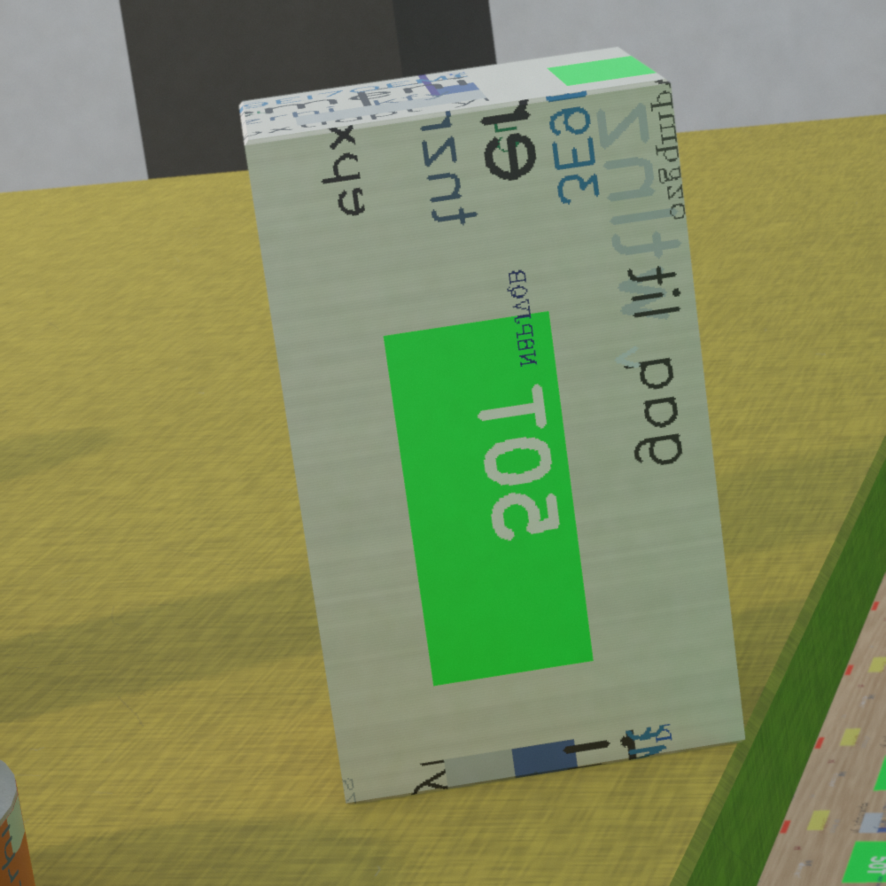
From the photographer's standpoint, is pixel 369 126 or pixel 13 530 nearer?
pixel 369 126

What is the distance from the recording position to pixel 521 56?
3536 millimetres

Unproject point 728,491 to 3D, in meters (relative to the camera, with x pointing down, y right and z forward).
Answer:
(0.013, 0.074, 0.713)

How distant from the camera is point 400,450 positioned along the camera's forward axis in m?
0.521

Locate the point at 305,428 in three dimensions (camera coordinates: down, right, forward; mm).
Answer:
(-3, -26, 518)

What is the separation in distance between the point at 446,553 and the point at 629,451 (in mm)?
40

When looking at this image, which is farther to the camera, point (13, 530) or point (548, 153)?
point (13, 530)

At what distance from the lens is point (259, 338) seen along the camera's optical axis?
0.978 metres

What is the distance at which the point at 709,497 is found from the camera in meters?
0.528

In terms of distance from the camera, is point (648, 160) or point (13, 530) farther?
point (13, 530)

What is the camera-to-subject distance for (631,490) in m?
0.527

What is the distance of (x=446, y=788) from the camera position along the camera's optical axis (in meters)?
0.538

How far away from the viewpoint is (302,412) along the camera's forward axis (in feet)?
1.697

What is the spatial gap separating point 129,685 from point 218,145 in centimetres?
133.6

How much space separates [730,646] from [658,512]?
31 mm

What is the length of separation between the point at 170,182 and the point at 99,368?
42.2 centimetres

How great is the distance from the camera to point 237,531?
739 millimetres

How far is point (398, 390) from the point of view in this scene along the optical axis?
51.8 cm

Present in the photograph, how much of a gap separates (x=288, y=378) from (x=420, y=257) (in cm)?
3.4

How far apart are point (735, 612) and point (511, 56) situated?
296.3 cm

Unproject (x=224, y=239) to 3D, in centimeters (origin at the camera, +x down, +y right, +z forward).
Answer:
(-8.8, -9.5, 118.9)
